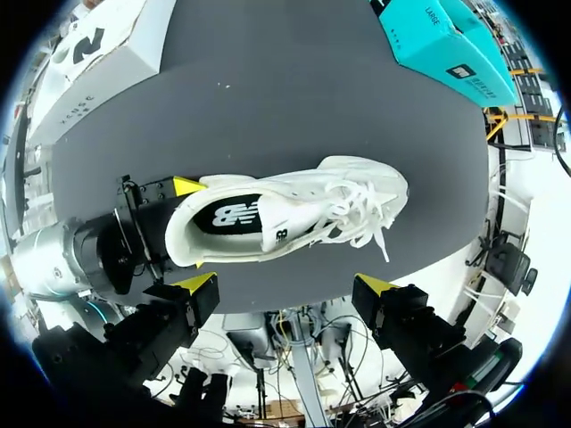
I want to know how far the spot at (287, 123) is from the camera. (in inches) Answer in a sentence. From where the picture was taken, the spot at (287, 123) is about 9.0 in away.
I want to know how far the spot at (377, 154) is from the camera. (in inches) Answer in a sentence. From where the picture was taken, the spot at (377, 154) is about 9.9 in away.
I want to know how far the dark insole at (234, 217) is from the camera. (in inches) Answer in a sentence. From where the picture was taken, the dark insole at (234, 217) is about 8.0 in away.
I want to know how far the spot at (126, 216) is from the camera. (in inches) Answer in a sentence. From where the picture was taken, the spot at (126, 216) is about 5.8 in away.
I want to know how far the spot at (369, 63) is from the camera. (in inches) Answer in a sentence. From where the picture was taken, the spot at (369, 63) is about 8.5 in away.
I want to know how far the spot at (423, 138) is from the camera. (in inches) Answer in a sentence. From where the picture was taken, the spot at (423, 138) is about 10.0 in away.
